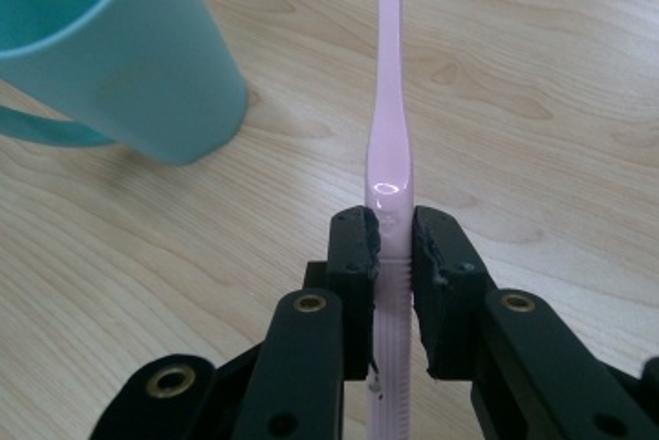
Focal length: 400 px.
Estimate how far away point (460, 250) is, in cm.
8.2
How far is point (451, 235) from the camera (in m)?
0.089
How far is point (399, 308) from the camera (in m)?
0.098
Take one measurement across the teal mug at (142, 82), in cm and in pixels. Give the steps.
Real size ≈ 10.2 cm
Edge pixels: (6, 82), (244, 82)
Apparent size = 244 - 6 = 238 px
